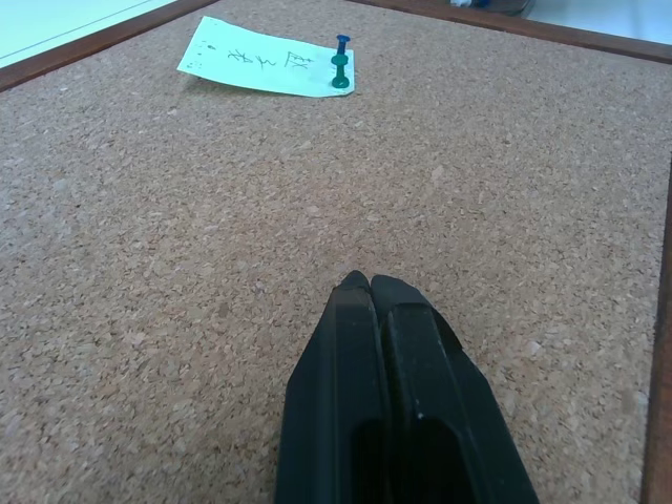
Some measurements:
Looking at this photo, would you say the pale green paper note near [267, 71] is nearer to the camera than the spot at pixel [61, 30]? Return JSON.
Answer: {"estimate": true}
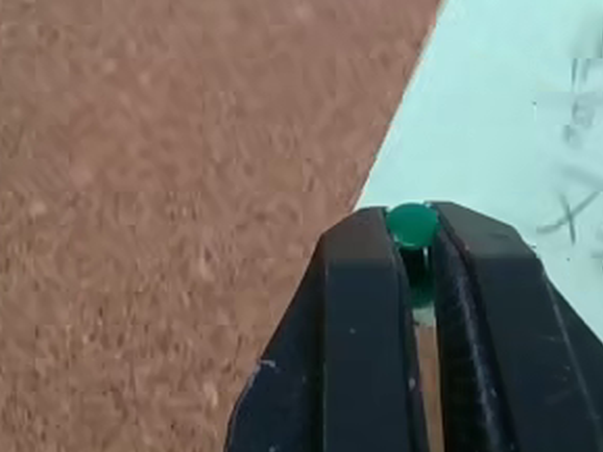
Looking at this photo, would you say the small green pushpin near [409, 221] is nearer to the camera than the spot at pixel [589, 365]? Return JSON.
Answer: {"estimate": false}
